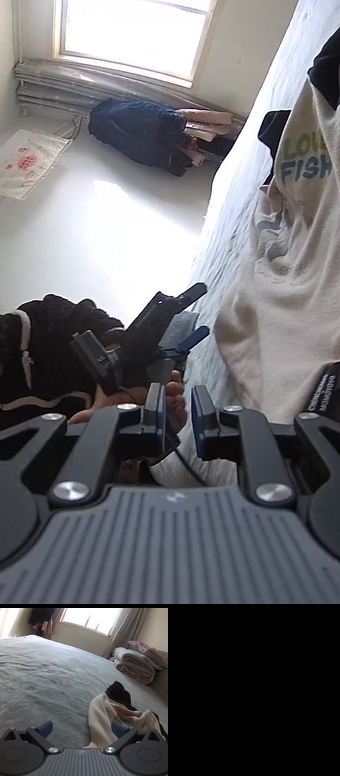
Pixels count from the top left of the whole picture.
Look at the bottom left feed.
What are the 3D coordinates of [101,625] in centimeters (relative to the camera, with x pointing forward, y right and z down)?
(211.6, 46.2, -179.7)

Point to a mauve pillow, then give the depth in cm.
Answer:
[149,653], 85.7 cm

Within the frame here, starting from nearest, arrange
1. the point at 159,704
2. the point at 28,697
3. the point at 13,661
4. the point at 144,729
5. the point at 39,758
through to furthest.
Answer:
1. the point at 39,758
2. the point at 28,697
3. the point at 144,729
4. the point at 13,661
5. the point at 159,704

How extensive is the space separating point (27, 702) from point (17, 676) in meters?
0.133

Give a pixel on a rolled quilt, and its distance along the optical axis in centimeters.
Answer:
(135, 666), 96.5 centimeters

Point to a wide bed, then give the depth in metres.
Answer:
(41, 674), 0.333 metres

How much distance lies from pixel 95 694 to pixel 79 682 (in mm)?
84

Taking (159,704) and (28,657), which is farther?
(159,704)

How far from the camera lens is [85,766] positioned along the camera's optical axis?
40mm

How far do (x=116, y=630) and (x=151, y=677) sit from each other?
1.745 m

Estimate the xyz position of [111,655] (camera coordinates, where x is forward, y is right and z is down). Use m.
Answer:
(2.211, 0.668, -0.913)

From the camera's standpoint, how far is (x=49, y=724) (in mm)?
124

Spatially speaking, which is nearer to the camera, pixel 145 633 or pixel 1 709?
pixel 1 709

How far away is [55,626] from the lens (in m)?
2.018

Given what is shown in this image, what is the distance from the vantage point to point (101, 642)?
223.1 cm

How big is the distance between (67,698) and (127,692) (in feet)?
0.790

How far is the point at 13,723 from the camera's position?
0.140 meters

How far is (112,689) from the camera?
37.6cm

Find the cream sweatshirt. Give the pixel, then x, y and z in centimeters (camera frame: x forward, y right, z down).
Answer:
(102,711), at (24.9, 4.8, 5.1)

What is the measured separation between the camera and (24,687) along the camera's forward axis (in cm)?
23.8

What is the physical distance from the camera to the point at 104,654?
7.708 feet
